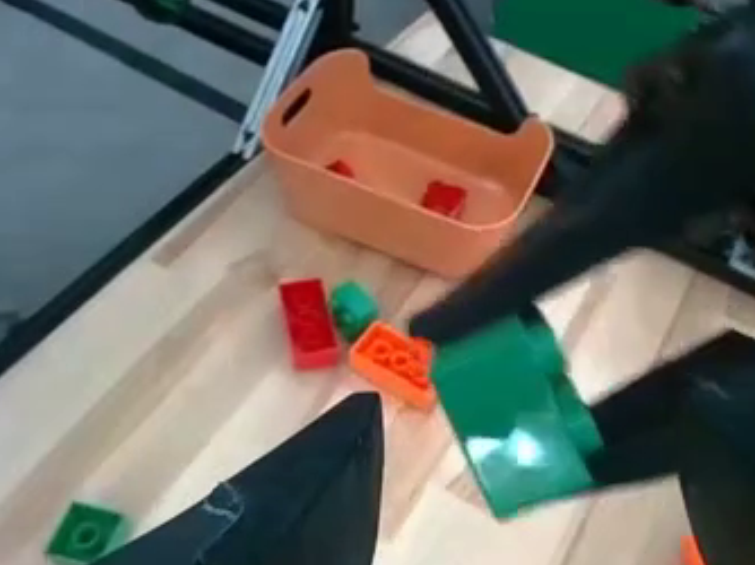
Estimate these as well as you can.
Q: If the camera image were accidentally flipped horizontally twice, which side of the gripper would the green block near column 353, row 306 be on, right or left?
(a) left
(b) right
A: a
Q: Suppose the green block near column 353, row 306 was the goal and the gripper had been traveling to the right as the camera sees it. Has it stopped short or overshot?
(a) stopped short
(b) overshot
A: b
